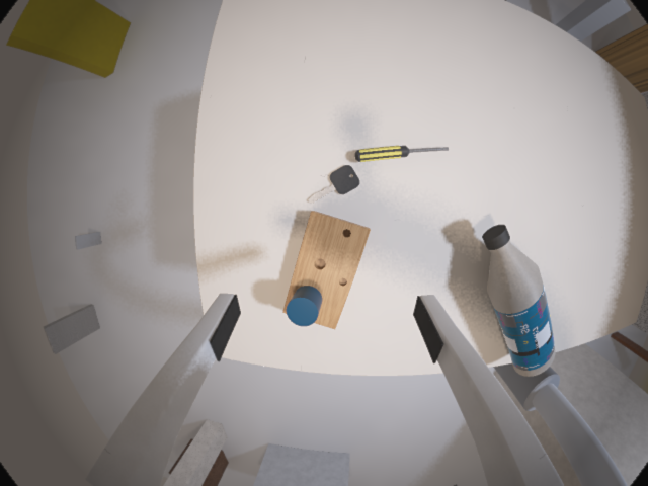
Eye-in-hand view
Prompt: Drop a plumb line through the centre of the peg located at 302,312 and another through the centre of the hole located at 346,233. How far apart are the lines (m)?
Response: 0.084

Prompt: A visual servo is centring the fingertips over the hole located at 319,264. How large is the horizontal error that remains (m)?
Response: 0.021

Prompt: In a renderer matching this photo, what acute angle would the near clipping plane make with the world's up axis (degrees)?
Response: 79

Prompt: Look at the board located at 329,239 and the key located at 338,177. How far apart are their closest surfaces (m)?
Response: 0.008

